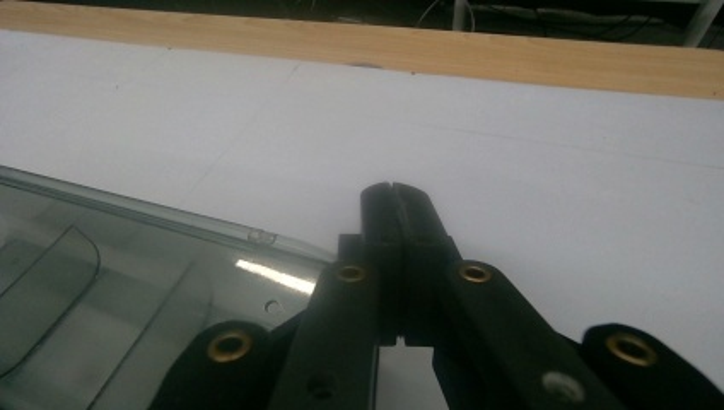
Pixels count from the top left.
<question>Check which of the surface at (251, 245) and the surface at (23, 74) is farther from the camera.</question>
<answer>surface at (23, 74)</answer>
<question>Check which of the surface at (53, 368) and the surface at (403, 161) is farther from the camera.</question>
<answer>surface at (403, 161)</answer>
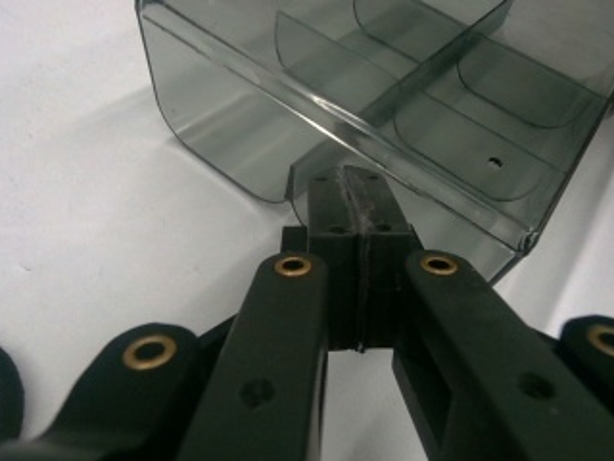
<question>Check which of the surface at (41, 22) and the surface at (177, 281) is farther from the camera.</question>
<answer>surface at (41, 22)</answer>
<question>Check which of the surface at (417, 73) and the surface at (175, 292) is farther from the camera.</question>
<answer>surface at (417, 73)</answer>
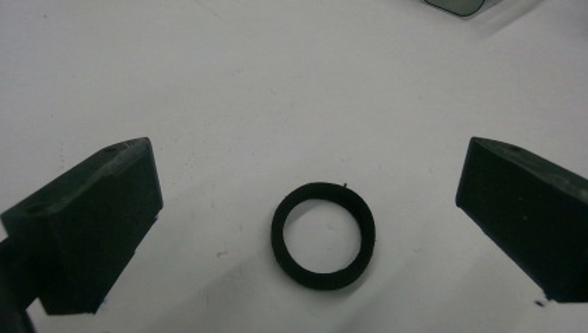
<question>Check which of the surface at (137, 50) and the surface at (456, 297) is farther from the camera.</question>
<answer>surface at (137, 50)</answer>
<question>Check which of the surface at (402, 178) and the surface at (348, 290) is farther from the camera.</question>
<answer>surface at (402, 178)</answer>
